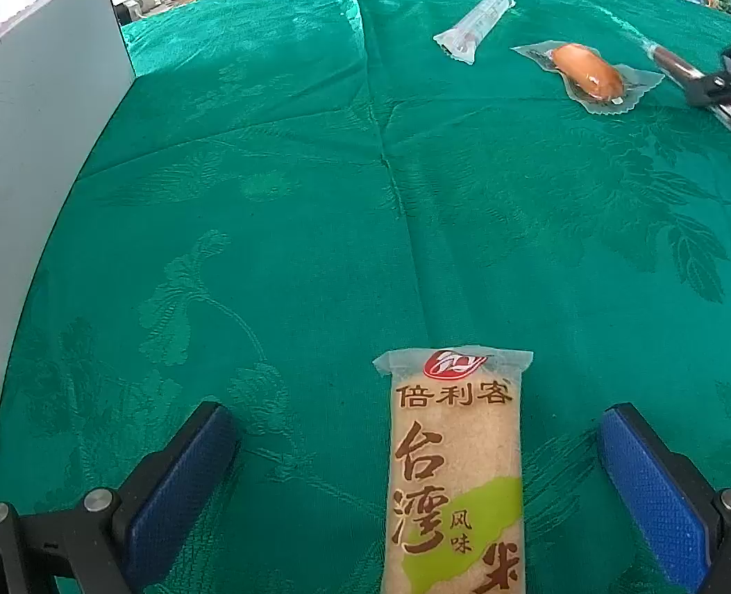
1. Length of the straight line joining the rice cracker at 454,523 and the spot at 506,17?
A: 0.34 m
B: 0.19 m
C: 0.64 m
A: 0.34 m
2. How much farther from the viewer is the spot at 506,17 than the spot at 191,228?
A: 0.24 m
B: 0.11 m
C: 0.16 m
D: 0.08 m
B: 0.11 m
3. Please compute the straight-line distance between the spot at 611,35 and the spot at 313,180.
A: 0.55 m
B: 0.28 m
B: 0.28 m
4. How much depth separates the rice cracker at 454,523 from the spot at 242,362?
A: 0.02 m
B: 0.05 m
B: 0.05 m
